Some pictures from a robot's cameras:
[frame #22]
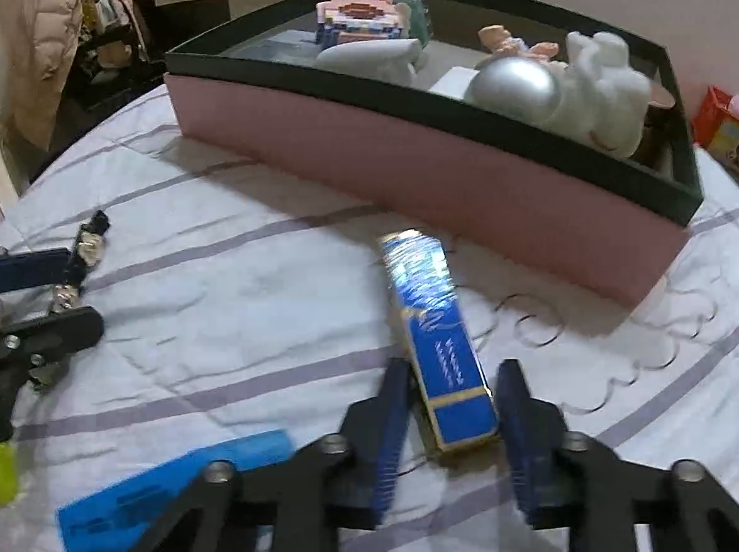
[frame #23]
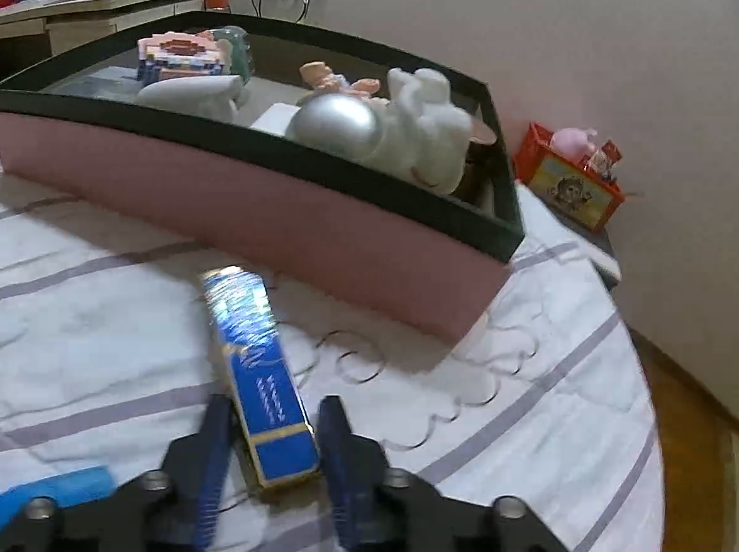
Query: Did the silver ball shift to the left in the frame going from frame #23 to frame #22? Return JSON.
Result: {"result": "no"}
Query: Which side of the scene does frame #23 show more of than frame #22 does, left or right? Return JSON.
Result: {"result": "right"}
